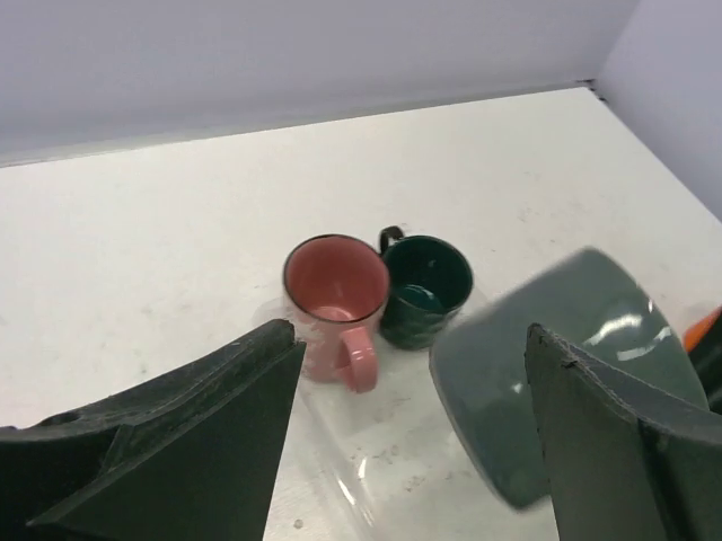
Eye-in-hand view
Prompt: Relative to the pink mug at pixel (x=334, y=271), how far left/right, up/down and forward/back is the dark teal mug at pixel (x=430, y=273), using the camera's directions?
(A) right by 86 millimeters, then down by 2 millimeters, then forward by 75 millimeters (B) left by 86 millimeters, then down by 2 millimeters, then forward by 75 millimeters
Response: (A) right by 86 millimeters, then down by 2 millimeters, then forward by 75 millimeters

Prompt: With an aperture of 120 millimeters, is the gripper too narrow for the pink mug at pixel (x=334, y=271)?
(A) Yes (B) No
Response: (B) No

